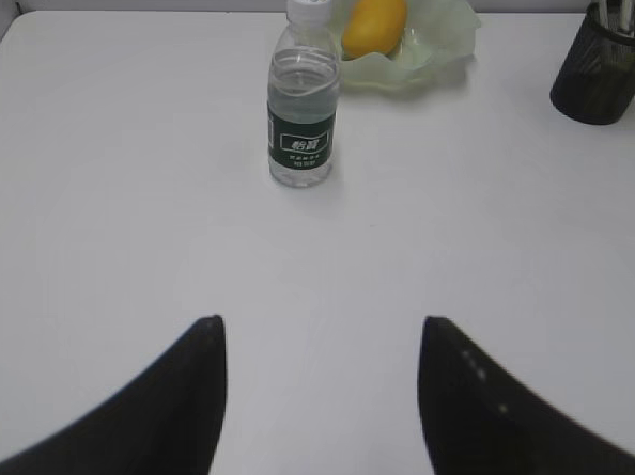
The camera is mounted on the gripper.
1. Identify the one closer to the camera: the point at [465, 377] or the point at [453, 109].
The point at [465, 377], by the look of it.
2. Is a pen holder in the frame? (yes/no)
Yes
